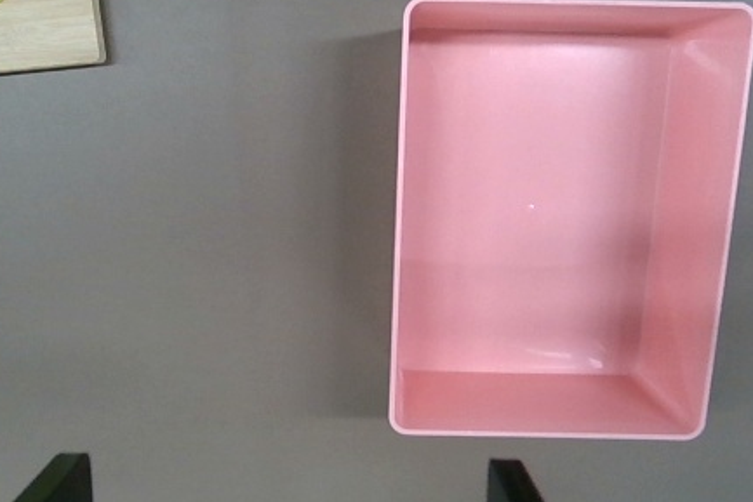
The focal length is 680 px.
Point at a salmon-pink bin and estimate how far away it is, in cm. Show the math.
Location: (569, 138)
Edges: (398, 212), (731, 224)
Apparent span = √((731 − 398)² + (224 − 212)²) = 333 px
Real span ≈ 25.1 cm
Depth = focal length × real span ÷ apparent span = 680 × 25.1 ÷ 333 = 51.3 cm
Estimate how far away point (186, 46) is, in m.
0.56
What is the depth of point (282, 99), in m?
0.56
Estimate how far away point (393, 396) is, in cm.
51.0
